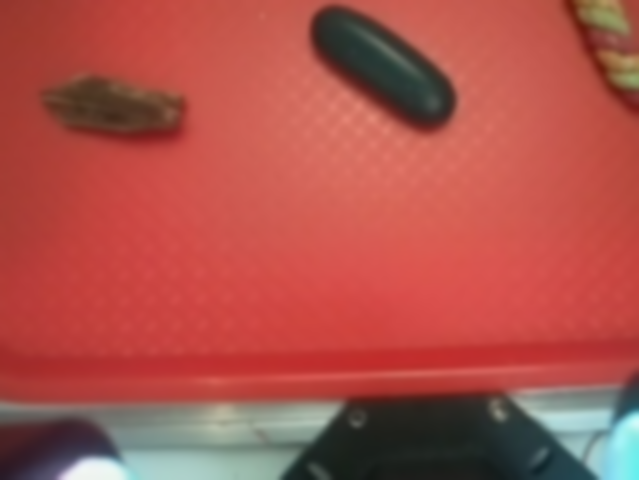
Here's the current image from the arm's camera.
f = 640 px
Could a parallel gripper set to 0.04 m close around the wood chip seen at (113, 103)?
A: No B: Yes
B
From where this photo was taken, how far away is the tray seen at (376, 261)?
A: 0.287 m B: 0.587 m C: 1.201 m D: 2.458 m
A
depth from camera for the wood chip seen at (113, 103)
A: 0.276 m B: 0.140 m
A
